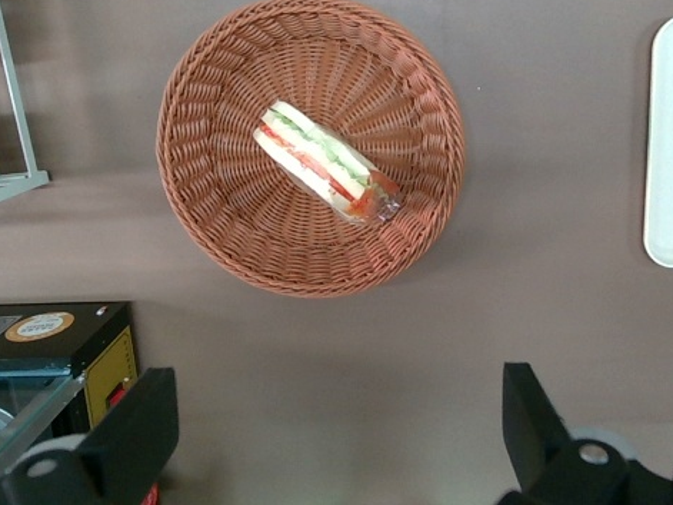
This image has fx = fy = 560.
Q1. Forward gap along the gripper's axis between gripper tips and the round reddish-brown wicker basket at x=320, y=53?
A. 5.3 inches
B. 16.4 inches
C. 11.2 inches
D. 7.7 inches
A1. B

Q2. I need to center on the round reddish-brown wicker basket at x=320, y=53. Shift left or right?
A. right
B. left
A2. B

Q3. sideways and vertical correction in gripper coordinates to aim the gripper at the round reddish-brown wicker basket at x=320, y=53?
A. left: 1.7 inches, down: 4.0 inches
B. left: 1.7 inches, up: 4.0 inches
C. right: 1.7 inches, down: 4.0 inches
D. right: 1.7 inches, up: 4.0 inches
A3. B

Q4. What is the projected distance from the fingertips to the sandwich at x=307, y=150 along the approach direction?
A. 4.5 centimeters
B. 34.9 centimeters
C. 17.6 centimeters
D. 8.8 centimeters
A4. B

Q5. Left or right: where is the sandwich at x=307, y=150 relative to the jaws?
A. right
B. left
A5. B

